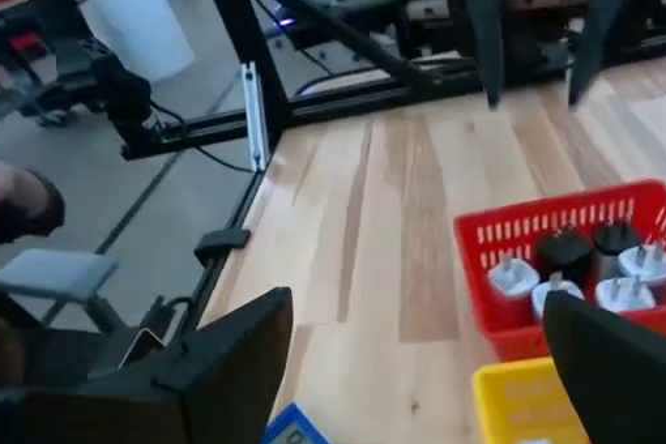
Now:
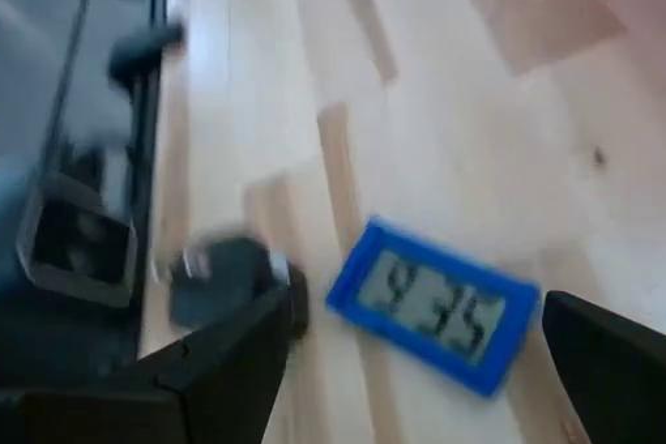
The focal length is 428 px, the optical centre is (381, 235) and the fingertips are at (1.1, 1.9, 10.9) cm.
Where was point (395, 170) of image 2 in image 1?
[321, 376]
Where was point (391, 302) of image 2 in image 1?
out of view
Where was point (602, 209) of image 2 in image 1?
[404, 435]
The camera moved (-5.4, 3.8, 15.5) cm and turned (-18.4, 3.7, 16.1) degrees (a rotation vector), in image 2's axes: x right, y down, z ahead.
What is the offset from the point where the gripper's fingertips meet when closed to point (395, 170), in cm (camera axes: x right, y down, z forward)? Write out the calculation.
In image 1: (321, 376)
Lens distortion: small
With the camera's turn undone = (321, 376) rotated by (18.4, -3.7, -16.1) degrees = (318, 250)
Disparity in y = 250 - 170 = 80 px
Pixels from centre = 250 - 235 = 15 px
Depth = (focal length × move down - pixels from centre × move ahead) / disparity = (428 × 3.8 - 15 × 15.5) / 80 = (1626.4 - 232.5) / 80 = 1393.9 / 80 = 17.4 cm
Right of the camera = (x - centre x) × depth / focal length = (395 - 381) × 17.4 / 428 = 0.6 cm
Down from the camera = (y - centre y) × depth / focal length = (170 - 235) × 17.4 / 428 = -2.6 cm
From the fingertips = (right, down, depth) - fingertips = (0.6, -2.6, 17.4) - (1.1, 1.9, 10.9) = (-0.5, -4.5, 6.5) cm
Between the fingers? no
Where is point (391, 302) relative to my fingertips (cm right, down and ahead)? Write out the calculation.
In image 1: out of view, so can't triangulate
Depth by eye ≈ 14.0 cm
Right of the camera = (x - centre x) × depth / focal length = (391 - 381) × 14.0 / 428 = 0.3 cm
Down from the camera = (y - centre y) × depth / focal length = (302 - 235) × 14.0 / 428 = 2.2 cm
From the fingertips = (right, down, depth) - fingertips = (0.3, 2.2, 14.0) - (1.1, 1.9, 10.9) = (-0.8, 0.3, 3.1) cm
Between the fingers? no
